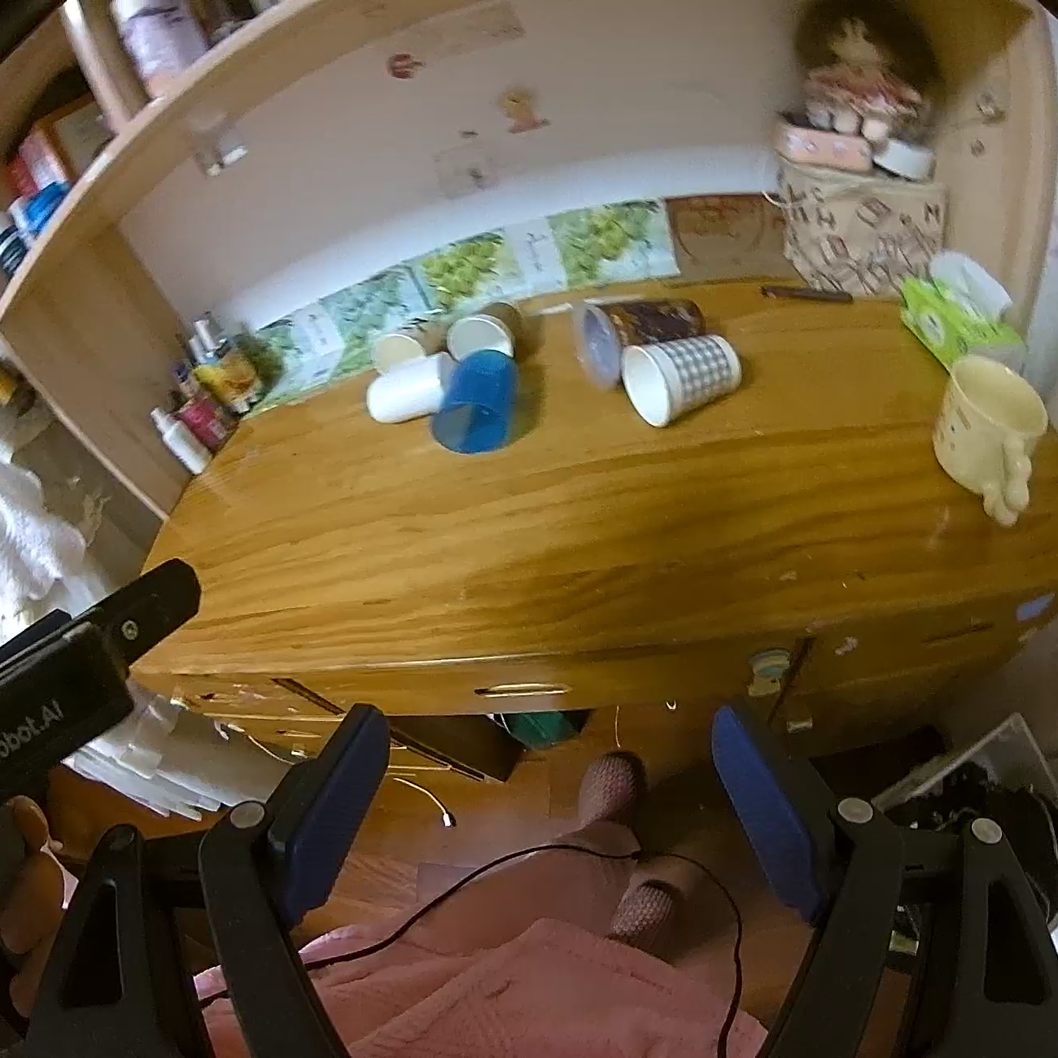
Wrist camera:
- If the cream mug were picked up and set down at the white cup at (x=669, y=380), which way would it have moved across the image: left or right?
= left
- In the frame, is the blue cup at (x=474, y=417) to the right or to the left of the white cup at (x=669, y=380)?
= left
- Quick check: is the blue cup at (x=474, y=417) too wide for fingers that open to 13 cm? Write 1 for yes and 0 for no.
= 0
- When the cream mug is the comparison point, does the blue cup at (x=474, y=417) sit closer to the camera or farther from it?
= farther
